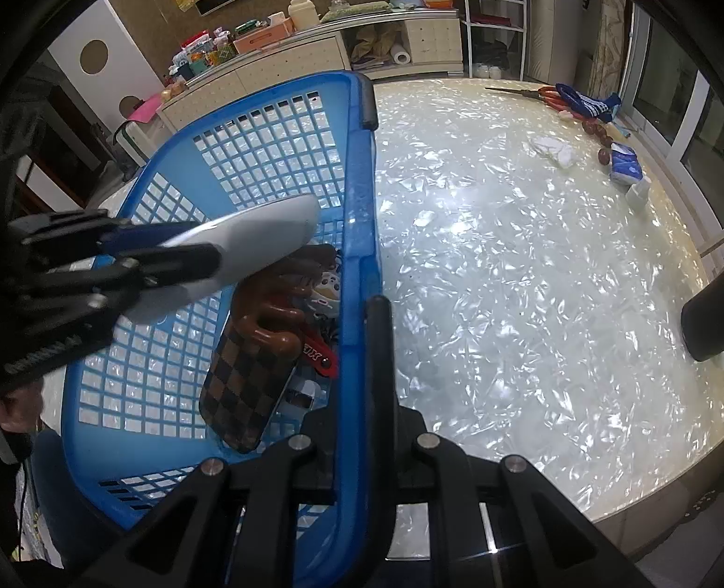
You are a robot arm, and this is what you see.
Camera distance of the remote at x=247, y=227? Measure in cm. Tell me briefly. Around 13.2 cm.
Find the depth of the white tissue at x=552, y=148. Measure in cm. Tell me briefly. Close to 26.2 cm.
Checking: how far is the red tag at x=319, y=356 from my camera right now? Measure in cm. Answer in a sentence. The depth is 17.1 cm.
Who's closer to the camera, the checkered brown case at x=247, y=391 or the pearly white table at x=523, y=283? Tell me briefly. Going with the checkered brown case.
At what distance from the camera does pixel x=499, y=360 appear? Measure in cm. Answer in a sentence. It's about 17.8 cm away.
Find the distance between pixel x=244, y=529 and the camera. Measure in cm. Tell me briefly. Somewhere near 4.1 cm.
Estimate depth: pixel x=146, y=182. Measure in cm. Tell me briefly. Roughly 15.3 cm.
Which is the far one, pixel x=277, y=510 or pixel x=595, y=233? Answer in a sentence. I think pixel x=595, y=233.
